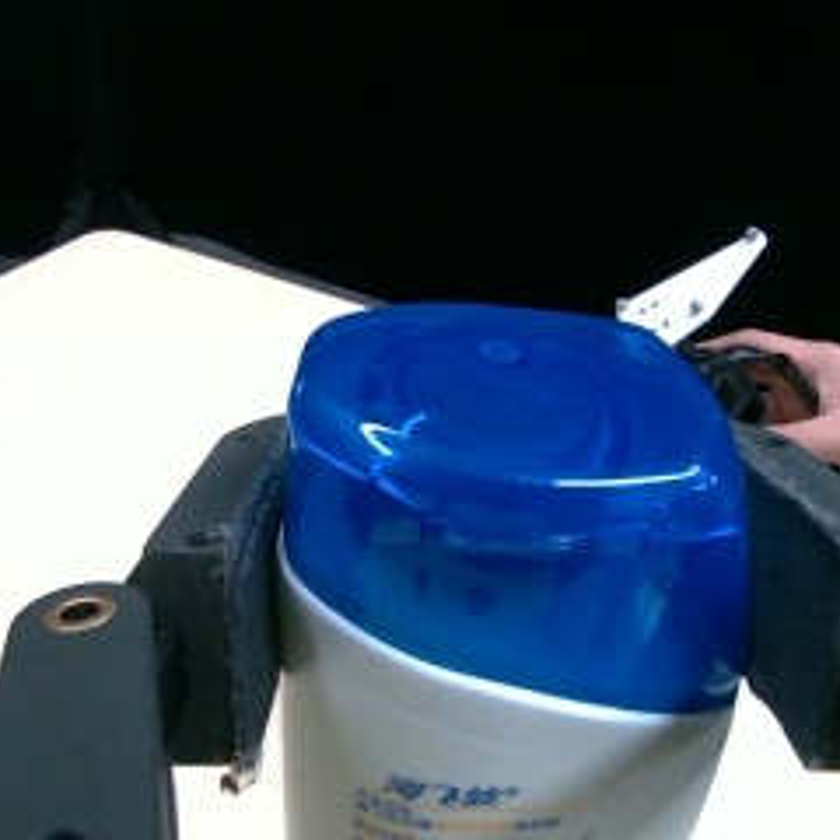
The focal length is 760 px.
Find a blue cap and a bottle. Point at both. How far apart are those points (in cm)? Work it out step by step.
Blue cap: pixel (512, 505), depth: about 7.0 cm
Bottle: pixel (512, 551), depth: about 7.1 cm
Offset across the image: about 0.4 cm
Depth offset = 7.1 - 7.0 = 0.1 cm
Distance = sqrt(offset across the image^2 + depth offset^2) = sqrt(0.4^2 + 0.1^2) = 0.4 cm
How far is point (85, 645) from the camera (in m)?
0.062
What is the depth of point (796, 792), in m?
0.330
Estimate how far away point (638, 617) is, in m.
0.074
